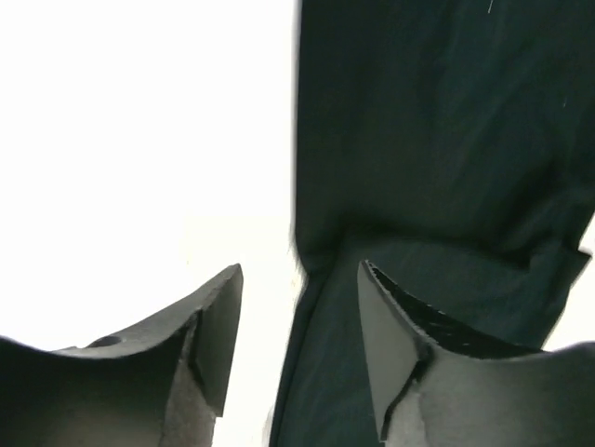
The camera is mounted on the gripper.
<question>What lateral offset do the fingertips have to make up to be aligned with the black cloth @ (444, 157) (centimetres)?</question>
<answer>Right: 9.2 cm.</answer>
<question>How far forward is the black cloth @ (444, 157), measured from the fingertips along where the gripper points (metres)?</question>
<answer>About 0.098 m.</answer>
